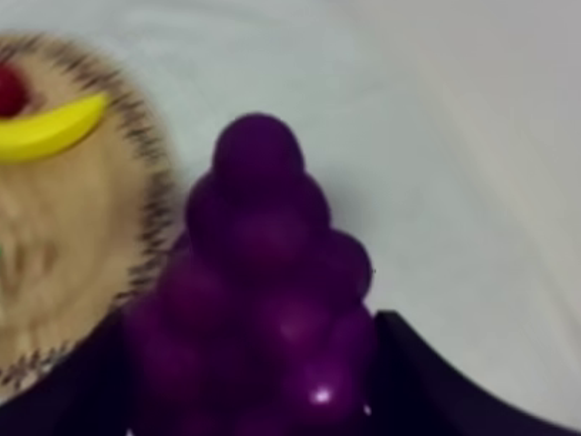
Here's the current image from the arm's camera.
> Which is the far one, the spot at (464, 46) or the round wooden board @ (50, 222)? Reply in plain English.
That's the spot at (464, 46).
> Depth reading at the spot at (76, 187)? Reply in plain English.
41.2 centimetres, roughly.
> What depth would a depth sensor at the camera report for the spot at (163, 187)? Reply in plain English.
Close to 41.7 centimetres.
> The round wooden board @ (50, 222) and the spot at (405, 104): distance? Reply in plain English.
Estimated: 31.7 centimetres.
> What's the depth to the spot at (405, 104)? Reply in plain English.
48.1 centimetres from the camera.
